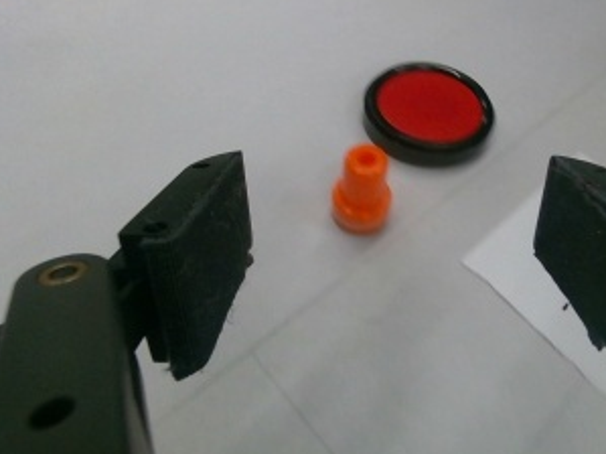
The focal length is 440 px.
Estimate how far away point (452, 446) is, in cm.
14.9
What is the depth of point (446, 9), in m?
0.30
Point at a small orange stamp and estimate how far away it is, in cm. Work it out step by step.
Position in the image: (361, 189)
Edge pixels: (361, 144), (361, 234)
Apparent size = 234 - 144 = 90 px
Actual size ≈ 3.8 cm
Distance = focal length · actual size / apparent size = 440 · 3.8 / 90 = 18.6 cm
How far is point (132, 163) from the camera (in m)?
0.20
